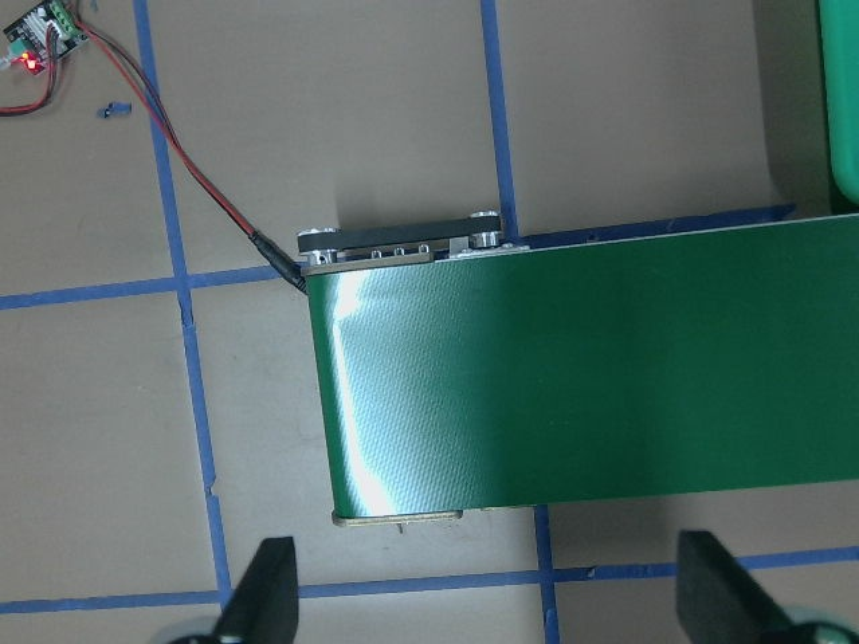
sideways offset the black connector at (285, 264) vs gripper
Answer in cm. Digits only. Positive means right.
-11.9
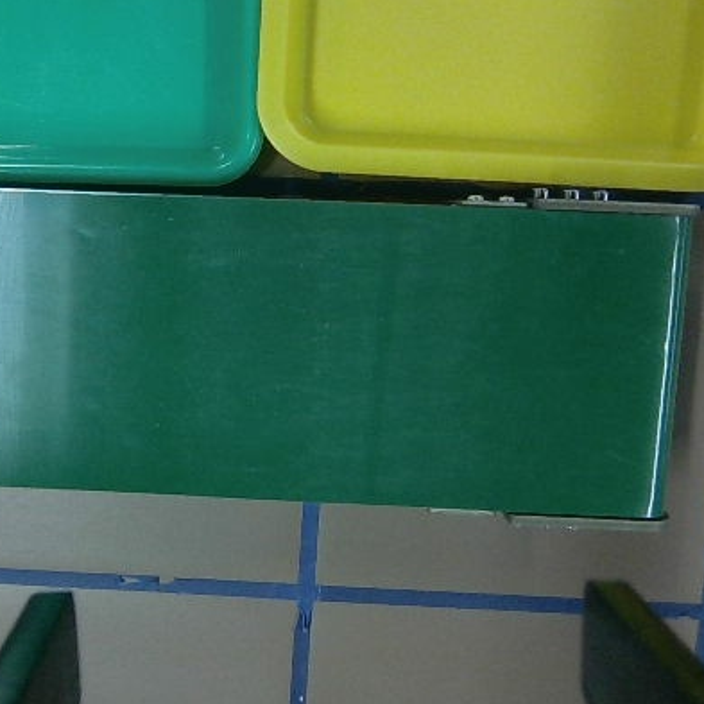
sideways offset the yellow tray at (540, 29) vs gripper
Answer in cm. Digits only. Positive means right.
+13.6
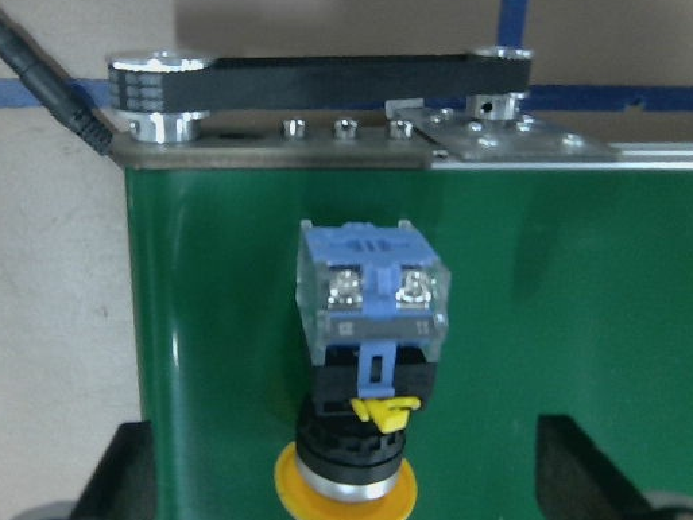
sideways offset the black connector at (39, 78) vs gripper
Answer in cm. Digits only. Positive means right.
-9.6
